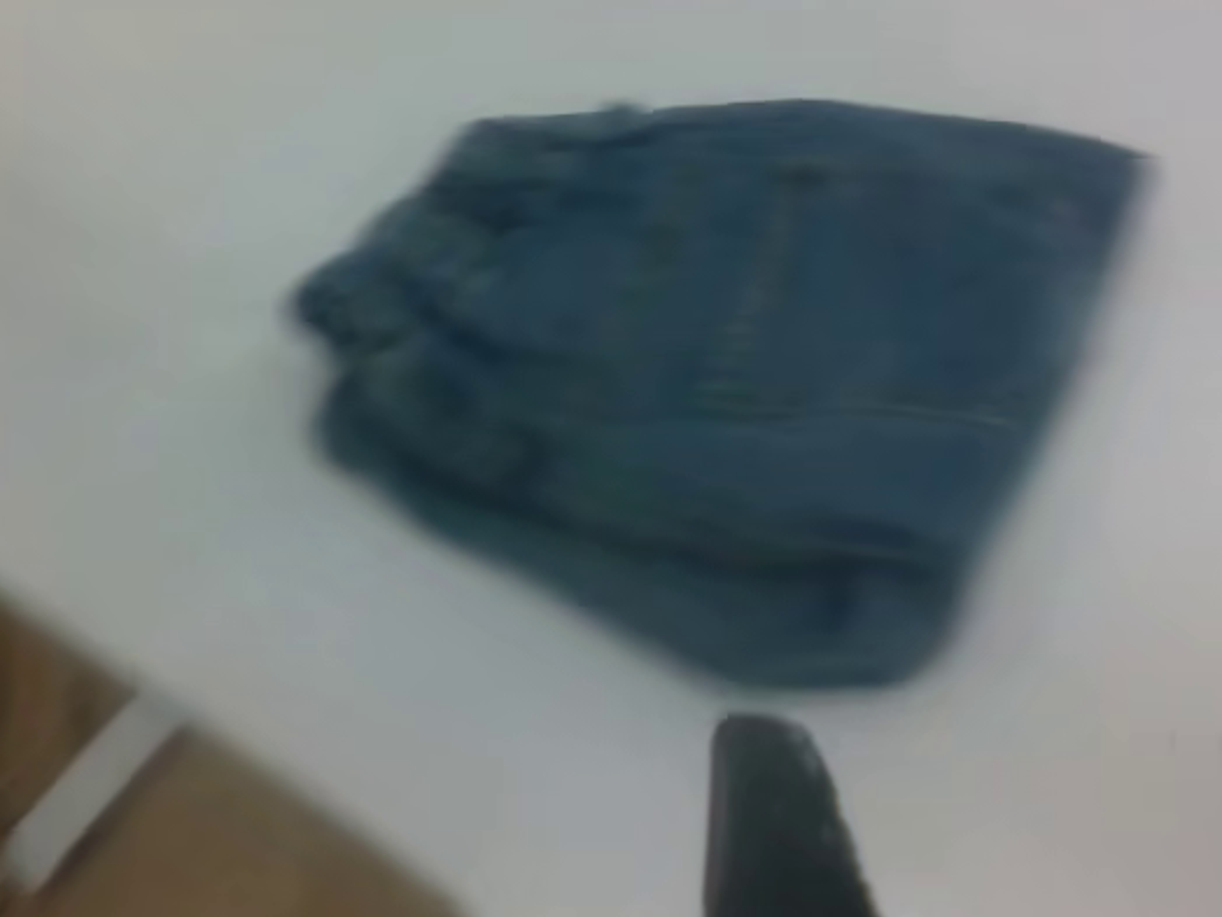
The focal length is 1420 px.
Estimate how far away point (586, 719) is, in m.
0.46
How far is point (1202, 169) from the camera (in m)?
0.56
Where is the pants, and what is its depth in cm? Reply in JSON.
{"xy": [738, 376], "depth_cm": 50.7}
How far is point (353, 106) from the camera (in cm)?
64.3
